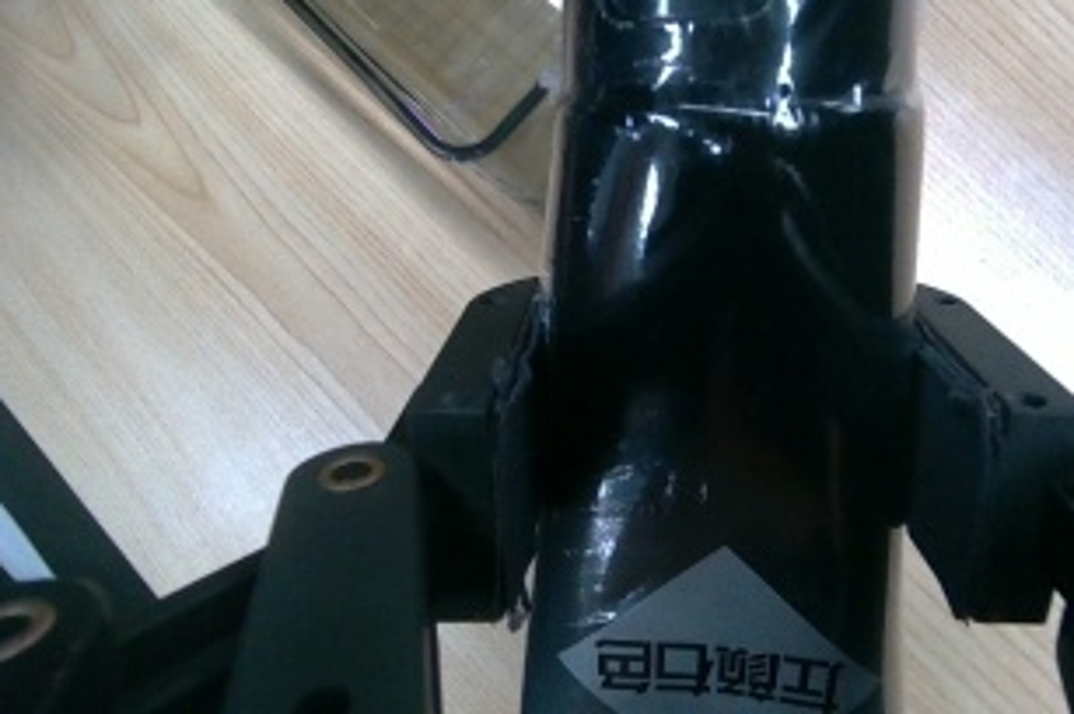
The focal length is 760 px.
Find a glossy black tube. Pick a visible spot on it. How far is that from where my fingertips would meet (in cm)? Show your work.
Where the fingertips would meet: at (705, 351), depth ~ 11.2 cm
Glossy black tube: at (722, 453), depth ~ 8.0 cm
Ahead = object depth - fingertip depth = 8.0 - 11.2 = -3.2 cm
Right of the fingertips ~ -0.1 cm
Down from the fingertips ~ 0.8 cm
Straight-line distance = sqrt(ahead**2 + right**2 + down**2) = sqrt((-3.2)**2 + (-0.1)**2 + 0.8**2) = 3.3 cm
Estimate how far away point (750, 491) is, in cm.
8.0
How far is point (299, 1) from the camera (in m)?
0.25
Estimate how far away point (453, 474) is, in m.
0.07
